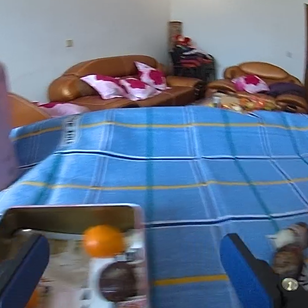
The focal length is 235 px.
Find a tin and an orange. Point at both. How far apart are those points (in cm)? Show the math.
Tin: pixel (67, 212), depth ~ 23.4 cm
Orange: pixel (102, 240), depth ~ 21.2 cm
Gap across the image ~ 4.5 cm
Depth gap = 23.4 - 21.2 = 2.2 cm
Straight-line distance = sqrt(gap across the image**2 + depth gap**2) = sqrt(4.5**2 + 2.2**2) = 5.0 cm
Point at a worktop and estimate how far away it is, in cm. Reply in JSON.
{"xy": [196, 159], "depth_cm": 38.7}
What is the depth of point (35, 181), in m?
0.34
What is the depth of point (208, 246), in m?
0.23
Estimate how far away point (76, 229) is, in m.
0.25
